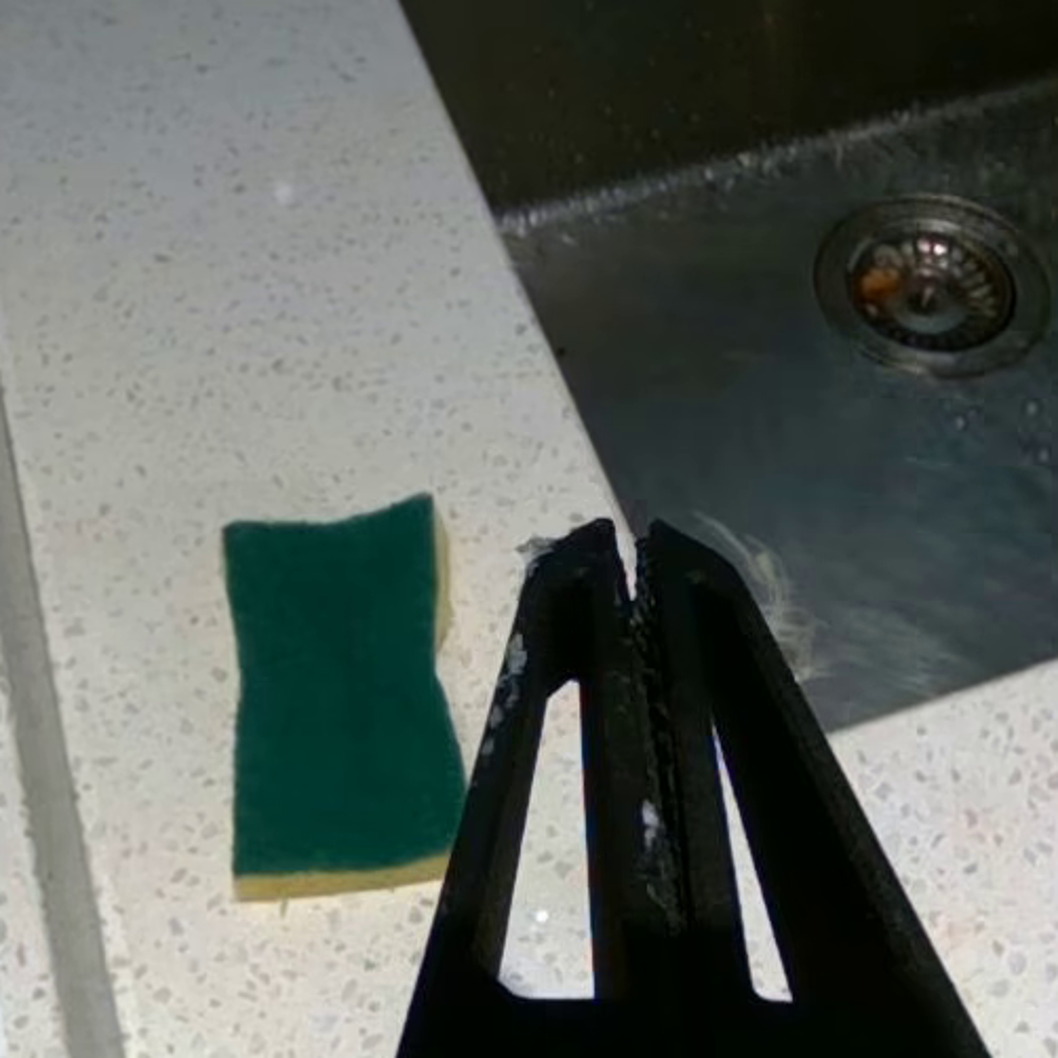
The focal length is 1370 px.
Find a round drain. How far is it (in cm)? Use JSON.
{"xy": [928, 277], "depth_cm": 70.8}
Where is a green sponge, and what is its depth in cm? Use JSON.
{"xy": [348, 768], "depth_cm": 32.8}
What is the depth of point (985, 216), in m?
0.727
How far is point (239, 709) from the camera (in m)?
0.342
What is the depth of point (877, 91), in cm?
72.2
